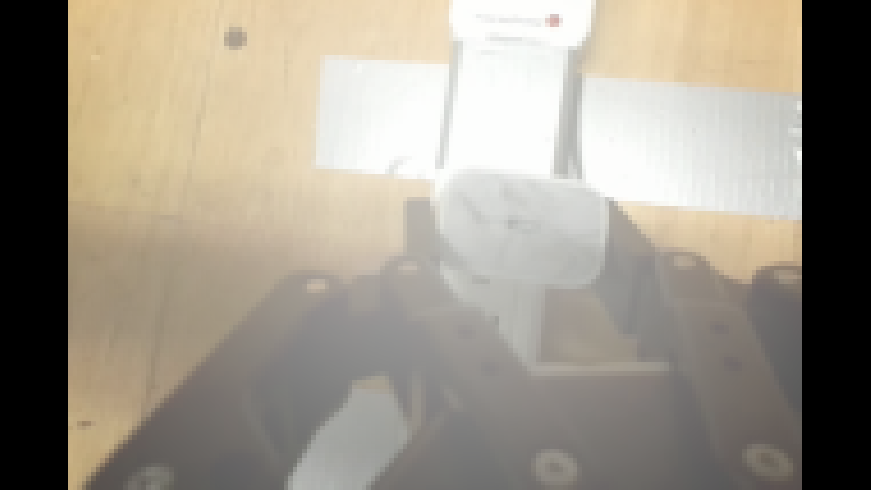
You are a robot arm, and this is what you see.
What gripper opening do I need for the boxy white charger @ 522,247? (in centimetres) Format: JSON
{"result_cm": 2.8}
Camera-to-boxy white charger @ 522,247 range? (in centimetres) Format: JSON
{"result_cm": 15.2}
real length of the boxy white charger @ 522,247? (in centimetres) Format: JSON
{"result_cm": 4.5}
